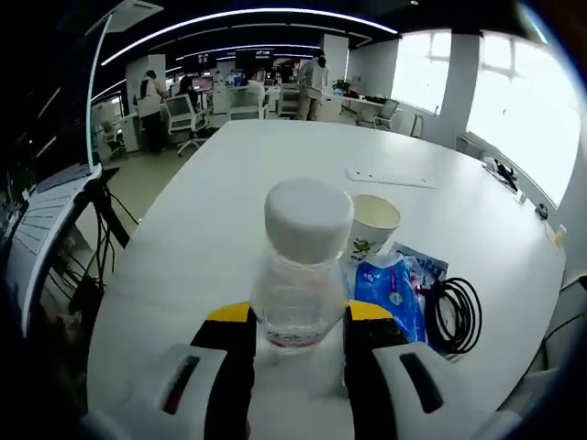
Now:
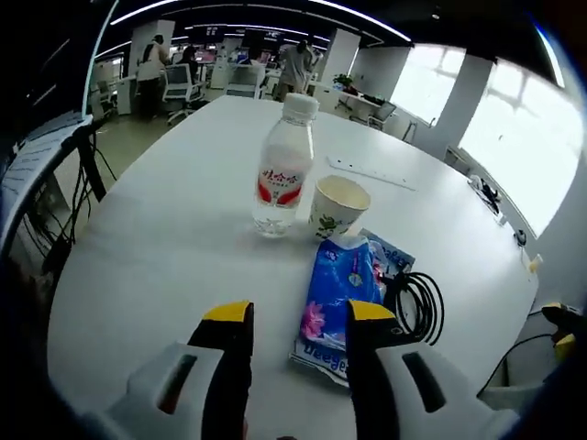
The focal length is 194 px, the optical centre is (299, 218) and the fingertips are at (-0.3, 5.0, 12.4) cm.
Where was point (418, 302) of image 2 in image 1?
[456, 307]
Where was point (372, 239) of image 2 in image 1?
[407, 254]
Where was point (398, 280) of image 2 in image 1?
[435, 288]
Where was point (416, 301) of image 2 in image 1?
[454, 305]
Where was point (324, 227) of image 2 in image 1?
[358, 250]
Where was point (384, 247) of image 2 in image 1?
[418, 258]
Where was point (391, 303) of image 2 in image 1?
[432, 314]
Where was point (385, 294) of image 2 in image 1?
[425, 306]
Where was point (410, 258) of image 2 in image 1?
[443, 263]
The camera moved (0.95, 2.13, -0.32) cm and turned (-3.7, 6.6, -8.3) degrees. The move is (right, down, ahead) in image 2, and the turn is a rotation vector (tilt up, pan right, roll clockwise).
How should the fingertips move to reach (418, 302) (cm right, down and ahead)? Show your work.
Same point in image 1: (456, 307)
Lens distortion: too large to triangulate
Estimated depth: about 22.1 cm
Right of the camera: about 17.2 cm
Down from the camera: about 12.3 cm
From the fingertips = (right, down, depth) - fingertips = (17.2, 12.3, 22.1) - (-0.3, 5.0, 12.4) = (17.5, 7.3, 9.7) cm
Is that point where the fingertips would close? no
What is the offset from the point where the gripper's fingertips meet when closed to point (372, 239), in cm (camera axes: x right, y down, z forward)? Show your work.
Same point in image 1: (407, 254)
Lens distortion: too large to triangulate
Estimated depth: about 26.8 cm
Right of the camera: about 10.7 cm
Down from the camera: about 3.2 cm
From the fingertips = (right, down, depth) - fingertips = (10.7, 3.2, 26.8) - (-0.3, 5.0, 12.4) = (11.0, -1.8, 14.4) cm
Is that point where the fingertips would close? no
